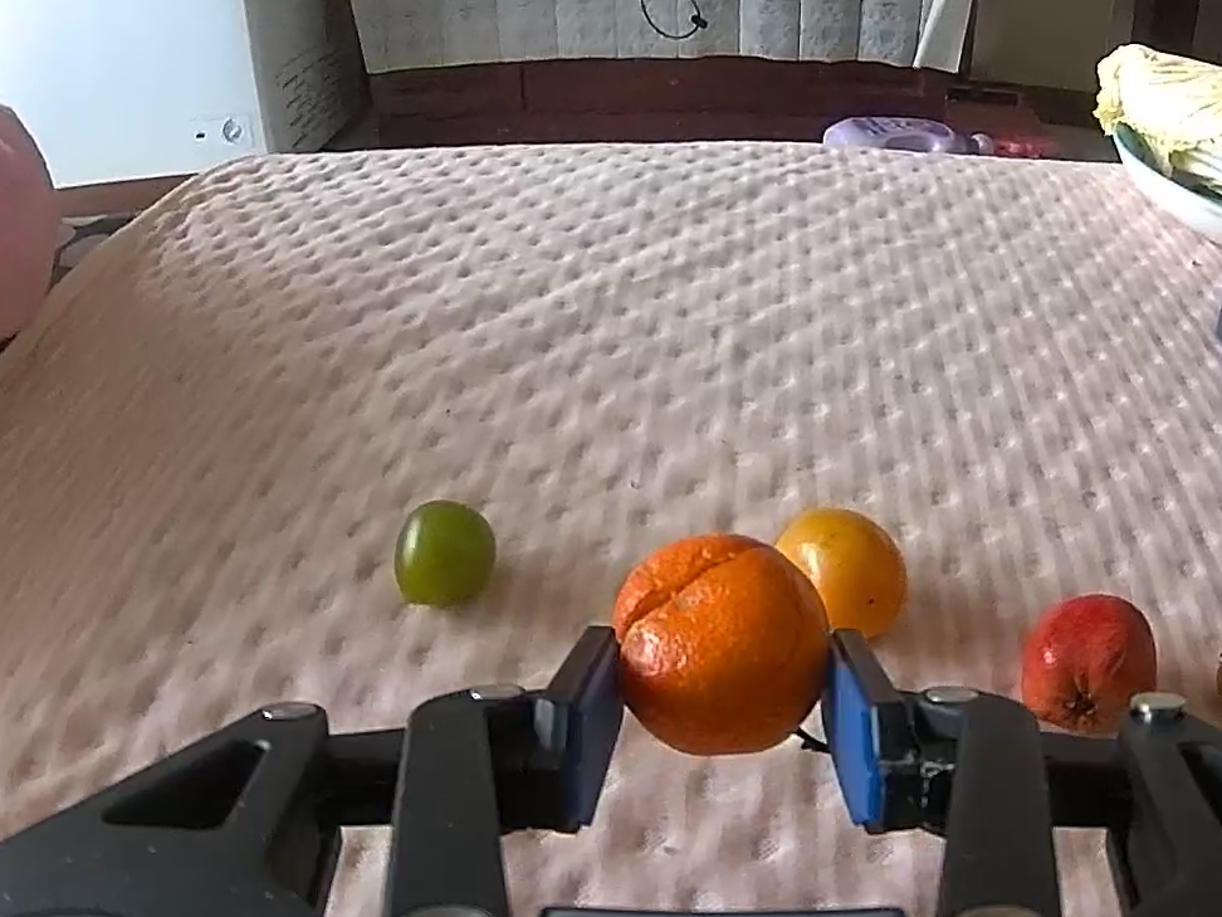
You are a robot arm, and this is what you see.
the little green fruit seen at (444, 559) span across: 1.1 inches
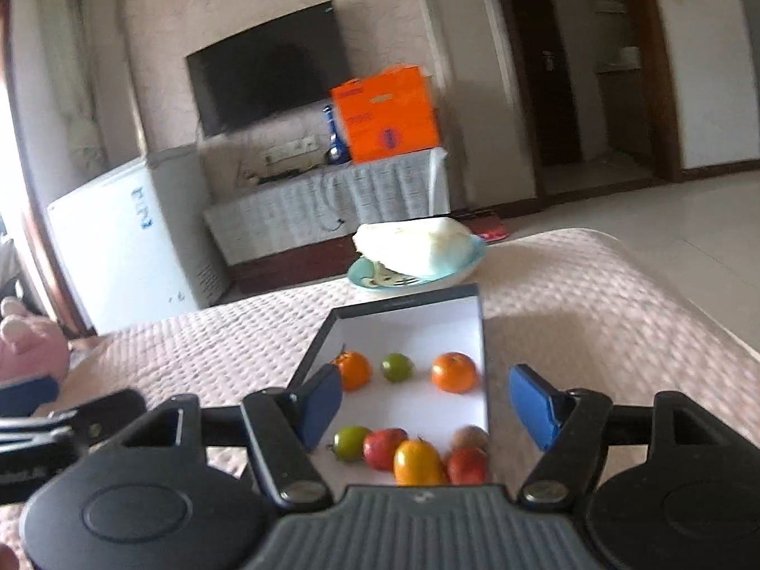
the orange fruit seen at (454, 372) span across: 1.6 inches
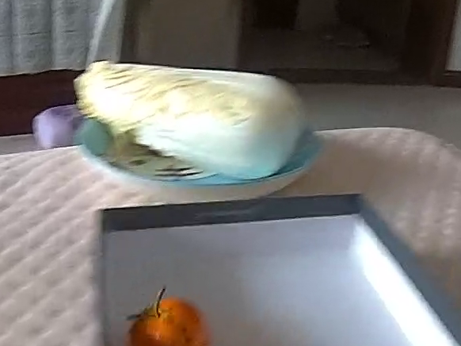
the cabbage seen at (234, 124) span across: 3.0 inches
